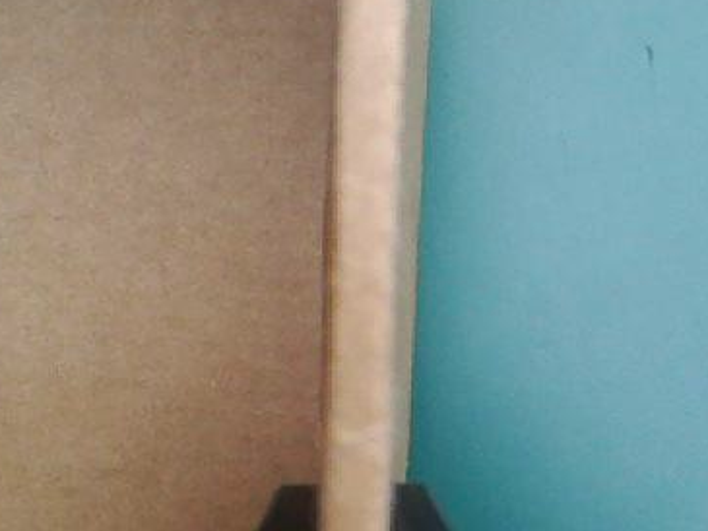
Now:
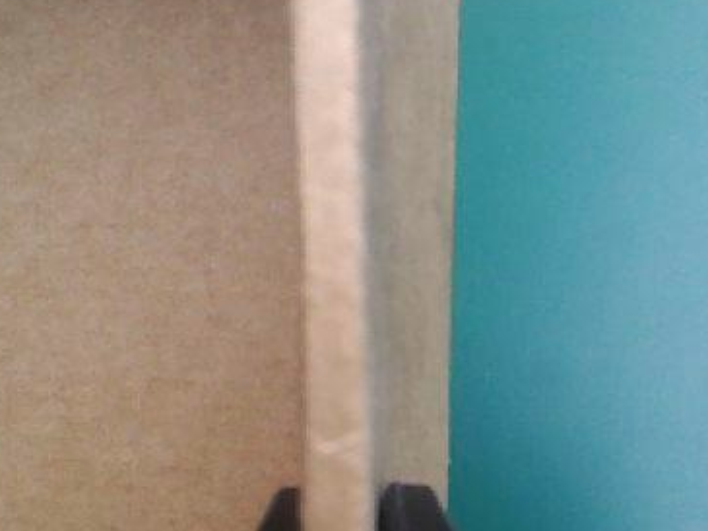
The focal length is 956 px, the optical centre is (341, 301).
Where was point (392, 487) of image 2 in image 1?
moved
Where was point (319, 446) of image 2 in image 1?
moved
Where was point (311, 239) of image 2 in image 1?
moved
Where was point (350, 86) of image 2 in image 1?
moved
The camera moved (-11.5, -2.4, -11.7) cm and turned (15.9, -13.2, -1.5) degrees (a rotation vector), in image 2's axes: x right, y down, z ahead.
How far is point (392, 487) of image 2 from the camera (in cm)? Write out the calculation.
Match in image 1: it moved, so can't triangulate
Estimated depth ≈ 11.5 cm
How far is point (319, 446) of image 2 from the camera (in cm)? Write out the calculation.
Match in image 1: it moved, so can't triangulate
Estimated depth ≈ 8.2 cm
